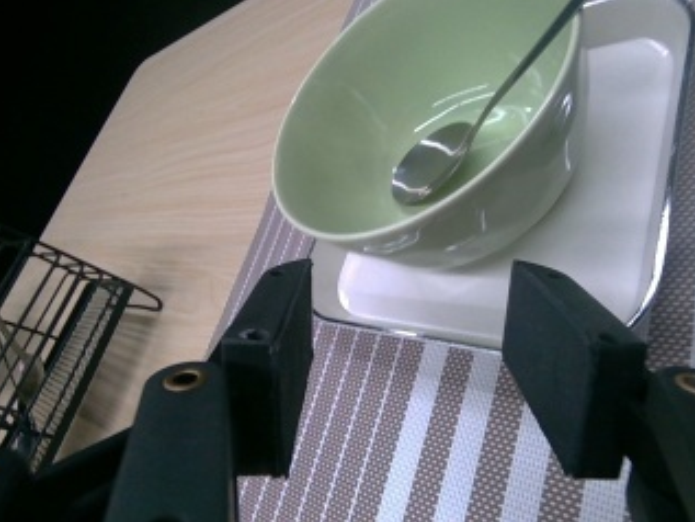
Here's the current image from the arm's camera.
Pixel (525, 150) has a depth from the camera of 12.6 cm.
Pixel (507, 213) has a depth from the camera of 14.5 cm.
The green bowl at (360, 119) has a depth from the camera of 21.8 cm.
Pixel (51, 459) has a depth from the camera of 29.3 cm.
